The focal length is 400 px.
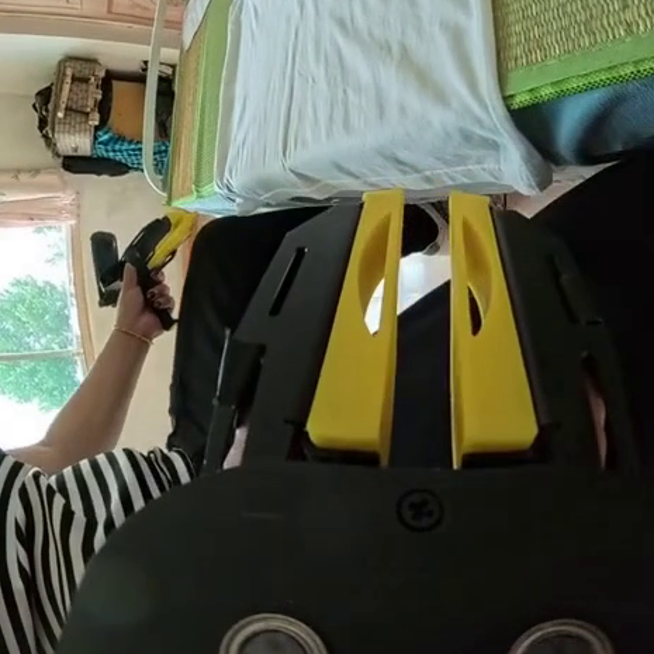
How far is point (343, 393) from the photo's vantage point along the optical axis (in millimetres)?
74

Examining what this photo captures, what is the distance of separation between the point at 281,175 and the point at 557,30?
39.0 centimetres

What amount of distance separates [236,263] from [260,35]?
360mm

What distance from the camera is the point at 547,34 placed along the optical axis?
158 millimetres

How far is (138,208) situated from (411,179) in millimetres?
3232

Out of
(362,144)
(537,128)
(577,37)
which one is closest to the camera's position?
(577,37)

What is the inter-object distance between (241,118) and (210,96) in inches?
11.19

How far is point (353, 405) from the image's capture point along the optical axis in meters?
0.072

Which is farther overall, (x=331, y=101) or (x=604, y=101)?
(x=331, y=101)

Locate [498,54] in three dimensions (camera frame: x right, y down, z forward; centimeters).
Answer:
(10.3, -16.7, 19.0)

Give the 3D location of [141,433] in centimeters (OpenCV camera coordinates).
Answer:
(-164.2, 99.7, 344.7)

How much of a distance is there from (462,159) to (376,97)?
95mm

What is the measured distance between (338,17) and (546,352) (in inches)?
16.37

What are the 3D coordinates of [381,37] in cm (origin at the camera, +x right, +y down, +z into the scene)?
(3.7, -24.7, 28.0)

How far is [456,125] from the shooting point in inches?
9.30

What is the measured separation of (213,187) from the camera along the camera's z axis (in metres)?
0.765

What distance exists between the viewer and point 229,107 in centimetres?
63.9

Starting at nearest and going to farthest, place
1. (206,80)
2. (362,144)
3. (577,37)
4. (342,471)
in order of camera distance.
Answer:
(342,471), (577,37), (362,144), (206,80)

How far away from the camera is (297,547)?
5.3cm

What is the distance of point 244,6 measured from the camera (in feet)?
1.895

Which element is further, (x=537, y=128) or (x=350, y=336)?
(x=537, y=128)

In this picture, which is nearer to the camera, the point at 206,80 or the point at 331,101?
the point at 331,101

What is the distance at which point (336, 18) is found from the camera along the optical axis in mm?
333
